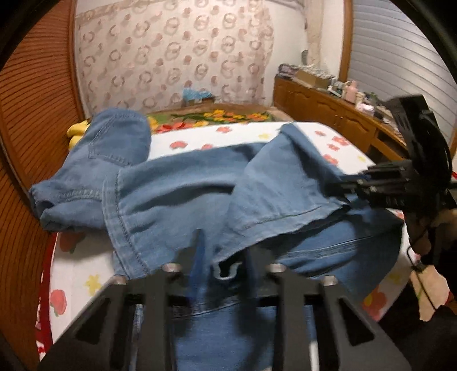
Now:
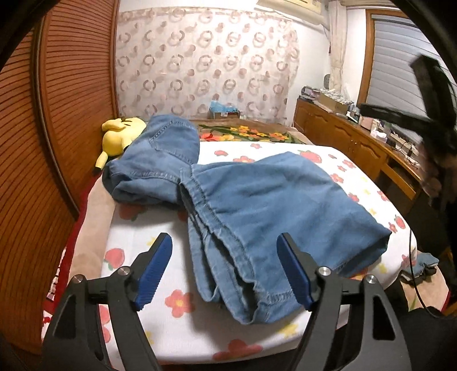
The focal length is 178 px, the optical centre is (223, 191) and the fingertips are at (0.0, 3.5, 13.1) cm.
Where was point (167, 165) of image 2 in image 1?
[95, 177]
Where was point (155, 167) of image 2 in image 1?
[79, 182]
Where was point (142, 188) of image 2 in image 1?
[62, 216]
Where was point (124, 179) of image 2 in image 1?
[47, 206]
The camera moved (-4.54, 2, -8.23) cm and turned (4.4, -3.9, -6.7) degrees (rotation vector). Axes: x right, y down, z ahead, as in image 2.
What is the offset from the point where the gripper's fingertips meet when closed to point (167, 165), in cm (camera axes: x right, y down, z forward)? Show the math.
Match in image 1: (95, 177)
Lens distortion: too large to triangulate
Depth by eye ≈ 25.1 cm
Right of the camera ≈ -8.3 cm
Down from the camera ≈ -3.9 cm
Offset = (right, down, depth) − fingertips = (-8.3, -3.9, 25.1) − (0.0, 3.5, 13.1) = (-8.3, -7.4, 12.0) cm
Between the fingers? no
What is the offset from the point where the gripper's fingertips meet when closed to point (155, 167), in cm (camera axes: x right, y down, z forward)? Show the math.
Match in image 1: (79, 182)
Lens distortion: too large to triangulate
Depth by eye ≈ 23.7 cm
Right of the camera ≈ -9.6 cm
Down from the camera ≈ -3.5 cm
Offset = (right, down, depth) − fingertips = (-9.6, -3.5, 23.7) − (0.0, 3.5, 13.1) = (-9.6, -7.0, 10.6) cm
Between the fingers? no
